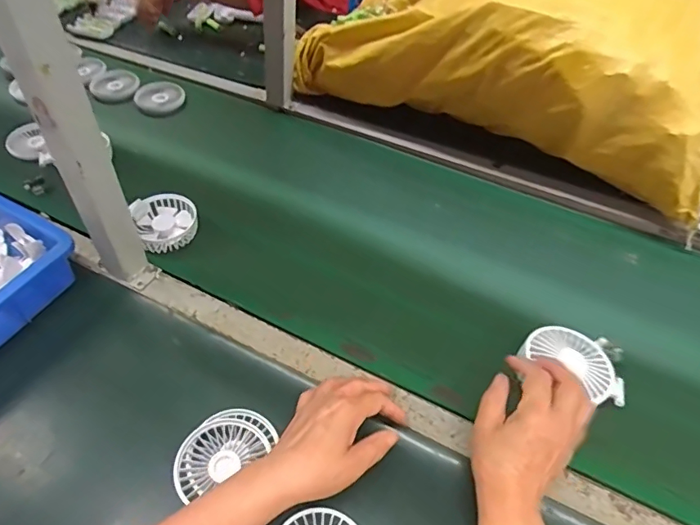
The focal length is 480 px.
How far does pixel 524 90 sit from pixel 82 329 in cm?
66.6

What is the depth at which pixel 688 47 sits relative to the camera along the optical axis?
26.91 inches

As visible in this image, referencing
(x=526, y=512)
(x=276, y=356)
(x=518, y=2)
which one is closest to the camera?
(x=526, y=512)

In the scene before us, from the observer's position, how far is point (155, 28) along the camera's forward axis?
98.2 cm

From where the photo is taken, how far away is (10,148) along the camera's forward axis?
0.72 metres

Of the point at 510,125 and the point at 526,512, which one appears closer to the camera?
the point at 526,512

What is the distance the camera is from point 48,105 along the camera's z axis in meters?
0.40

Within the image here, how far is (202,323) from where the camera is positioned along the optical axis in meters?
0.55

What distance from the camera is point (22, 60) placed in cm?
35.2

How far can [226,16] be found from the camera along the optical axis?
1068 mm

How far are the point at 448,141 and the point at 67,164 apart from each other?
2.141ft

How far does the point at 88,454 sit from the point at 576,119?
2.398ft

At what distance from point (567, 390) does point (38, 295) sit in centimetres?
55.8

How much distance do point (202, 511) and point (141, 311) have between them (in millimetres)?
265

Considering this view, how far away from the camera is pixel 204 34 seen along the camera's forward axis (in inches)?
40.12

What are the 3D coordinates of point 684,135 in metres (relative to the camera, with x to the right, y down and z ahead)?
(0.426, -0.163, 0.669)

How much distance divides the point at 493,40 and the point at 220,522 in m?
0.68

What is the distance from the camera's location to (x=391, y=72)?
0.78 m

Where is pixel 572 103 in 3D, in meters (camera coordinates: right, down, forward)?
(0.297, -0.214, 0.684)

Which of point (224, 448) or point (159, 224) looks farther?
point (159, 224)

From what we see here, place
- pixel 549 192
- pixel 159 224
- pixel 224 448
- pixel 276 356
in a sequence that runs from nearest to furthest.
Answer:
pixel 224 448, pixel 276 356, pixel 159 224, pixel 549 192

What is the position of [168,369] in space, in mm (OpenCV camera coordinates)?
(-203, 119, 511)
